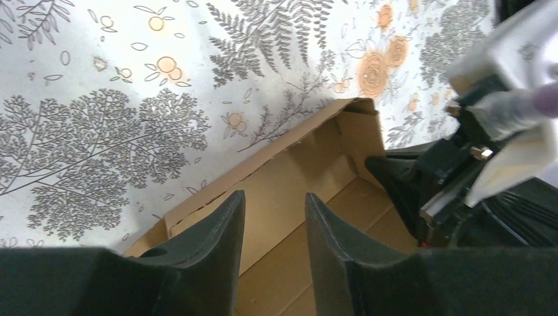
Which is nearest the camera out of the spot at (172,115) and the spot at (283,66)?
The spot at (172,115)
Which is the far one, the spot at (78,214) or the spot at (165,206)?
The spot at (165,206)
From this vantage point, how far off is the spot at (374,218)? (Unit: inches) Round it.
About 10 inches
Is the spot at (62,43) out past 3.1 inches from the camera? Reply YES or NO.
YES
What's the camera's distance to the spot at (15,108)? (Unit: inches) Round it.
About 6 inches
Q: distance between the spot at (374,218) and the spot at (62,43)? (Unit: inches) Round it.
About 10 inches
